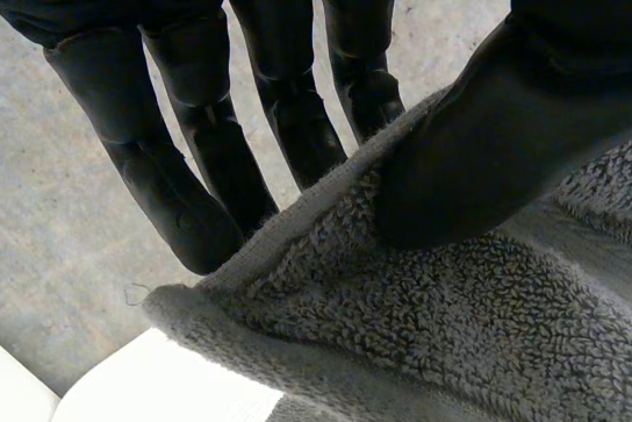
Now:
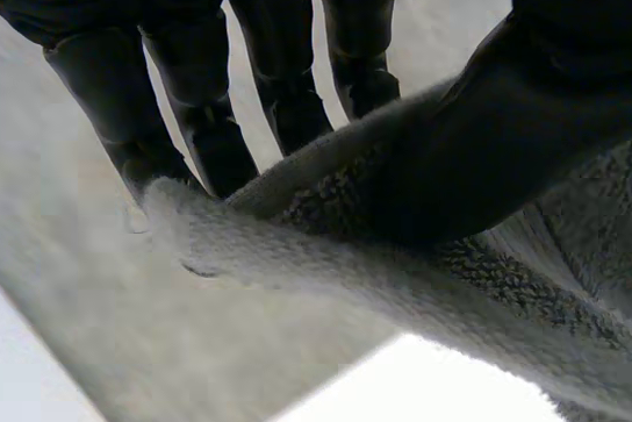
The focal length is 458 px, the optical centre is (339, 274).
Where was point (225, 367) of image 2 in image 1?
[109, 262]
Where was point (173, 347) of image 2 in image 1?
[45, 240]
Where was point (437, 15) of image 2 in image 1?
out of view
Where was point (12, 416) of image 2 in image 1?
out of view
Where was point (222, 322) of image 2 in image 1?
[100, 212]
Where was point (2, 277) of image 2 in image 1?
out of view
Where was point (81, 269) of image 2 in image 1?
out of view
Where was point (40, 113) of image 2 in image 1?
out of view
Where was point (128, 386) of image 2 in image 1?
out of view
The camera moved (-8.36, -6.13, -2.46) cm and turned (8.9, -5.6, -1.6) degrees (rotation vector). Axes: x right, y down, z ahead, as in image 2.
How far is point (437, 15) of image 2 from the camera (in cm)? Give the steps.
Same point in image 1: out of view, so can't triangulate
Depth by eye ≈ 64.7 cm
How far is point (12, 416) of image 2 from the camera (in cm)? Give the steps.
Same point in image 1: out of view, so can't triangulate
Depth by eye ≈ 45.2 cm
